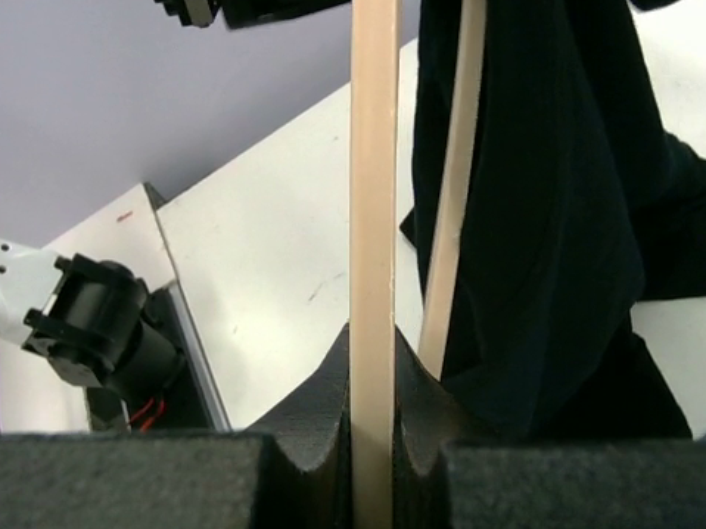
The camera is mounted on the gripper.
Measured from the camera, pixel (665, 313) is 40.9 centimetres away.
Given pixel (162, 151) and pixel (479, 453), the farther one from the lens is pixel (162, 151).
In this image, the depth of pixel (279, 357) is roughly 52.1 centimetres.
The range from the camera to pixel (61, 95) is 64.2 centimetres.
